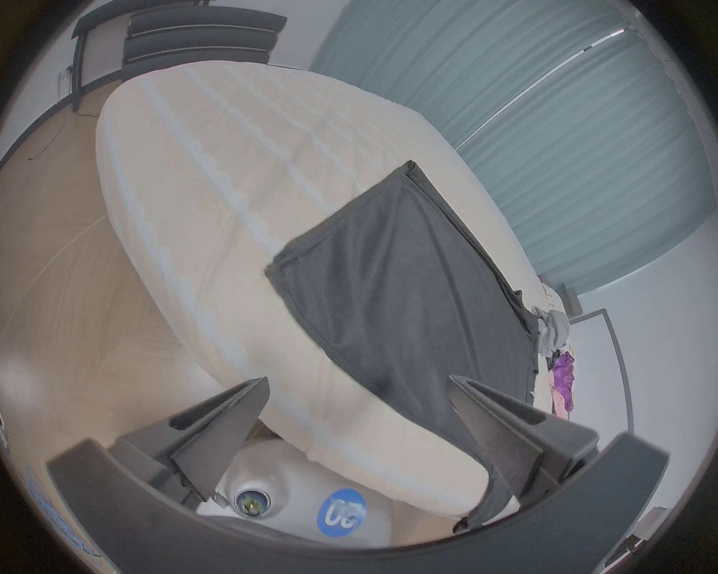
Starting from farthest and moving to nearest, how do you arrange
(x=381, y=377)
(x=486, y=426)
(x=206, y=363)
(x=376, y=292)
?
1. (x=376, y=292)
2. (x=381, y=377)
3. (x=206, y=363)
4. (x=486, y=426)

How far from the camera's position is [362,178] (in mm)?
246

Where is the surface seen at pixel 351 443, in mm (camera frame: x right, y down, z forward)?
(-5, 122, 126)

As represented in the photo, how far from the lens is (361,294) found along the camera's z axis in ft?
0.552

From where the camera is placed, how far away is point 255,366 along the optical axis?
4.48 inches

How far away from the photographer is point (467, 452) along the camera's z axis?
172 millimetres

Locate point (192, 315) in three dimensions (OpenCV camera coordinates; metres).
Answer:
(-0.112, 0.019, 0.106)

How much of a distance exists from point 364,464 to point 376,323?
0.125 meters

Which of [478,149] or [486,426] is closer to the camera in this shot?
[486,426]

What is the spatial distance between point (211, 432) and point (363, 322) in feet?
0.419

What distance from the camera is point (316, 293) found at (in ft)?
0.480

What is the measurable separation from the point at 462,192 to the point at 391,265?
0.542 metres

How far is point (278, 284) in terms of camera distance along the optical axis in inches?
5.24

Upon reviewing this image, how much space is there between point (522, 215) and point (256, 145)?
179.8cm

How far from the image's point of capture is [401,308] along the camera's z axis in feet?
0.620

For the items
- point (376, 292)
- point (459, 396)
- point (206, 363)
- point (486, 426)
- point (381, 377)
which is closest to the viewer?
point (486, 426)

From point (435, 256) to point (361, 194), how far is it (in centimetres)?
13.2

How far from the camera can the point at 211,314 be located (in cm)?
10.9

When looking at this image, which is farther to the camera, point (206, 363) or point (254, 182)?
point (254, 182)

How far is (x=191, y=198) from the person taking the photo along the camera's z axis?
0.117m

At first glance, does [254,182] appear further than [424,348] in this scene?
No

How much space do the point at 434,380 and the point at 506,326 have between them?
28.0 centimetres

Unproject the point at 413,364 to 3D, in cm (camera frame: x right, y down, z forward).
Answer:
(5.2, 7.4, 17.3)
